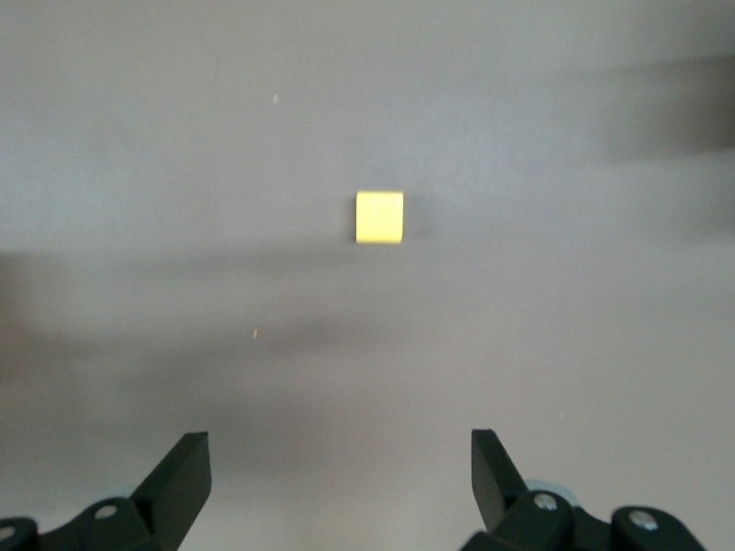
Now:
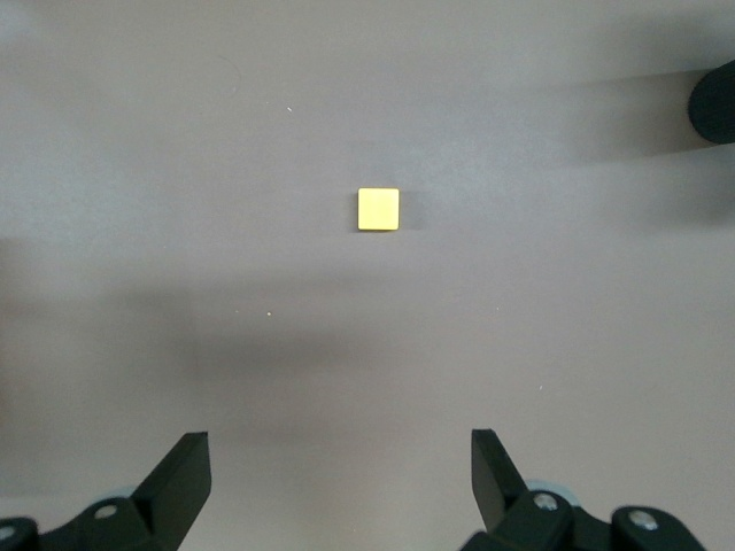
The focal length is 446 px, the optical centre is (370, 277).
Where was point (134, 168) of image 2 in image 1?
[98, 167]
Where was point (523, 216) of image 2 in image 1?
[544, 223]
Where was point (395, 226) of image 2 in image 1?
[399, 237]
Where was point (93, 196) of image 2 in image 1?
[52, 200]
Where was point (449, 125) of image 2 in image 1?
[461, 118]
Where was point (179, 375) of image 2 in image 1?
[157, 400]
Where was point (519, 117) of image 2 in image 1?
[543, 108]
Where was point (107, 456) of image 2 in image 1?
[79, 487]
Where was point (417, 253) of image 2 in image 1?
[423, 264]
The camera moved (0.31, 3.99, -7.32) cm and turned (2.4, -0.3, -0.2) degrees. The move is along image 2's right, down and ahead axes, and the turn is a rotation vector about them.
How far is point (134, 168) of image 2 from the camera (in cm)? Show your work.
Match in image 1: (98, 167)
Lens distortion: small
Corrected for the turn = (98, 167) rotated by (-2.4, 0.3, 0.2) degrees = (104, 186)
Shift in x = 104 − 134 = -30 px
Pixels from centre = 104 − 370 = -266 px
Depth = (focal length × move right − pixels from centre × move ahead) / shift = (446 × 0.31 − (-266) × (-7.32)) / (-30) = (138.26 − 1947.12) / (-30) = -1808.86 / (-30) = 60.3 cm
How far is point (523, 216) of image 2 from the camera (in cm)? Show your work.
Match in image 1: (544, 223)
Lens distortion: small
Corrected for the turn = (544, 223) rotated by (-2.4, 0.3, 0.2) degrees = (546, 242)
Shift in y = 242 − 216 = 26 px
Pixels from centre = 242 − 277 = -35 px
Depth = (focal length × move down − pixels from centre × move ahead) / shift = (446 × 3.99 − (-35) × (-7.32)) / 26 = (1779.54 − 256.2) / 26 = 1523.34 / 26 = 58.6 cm
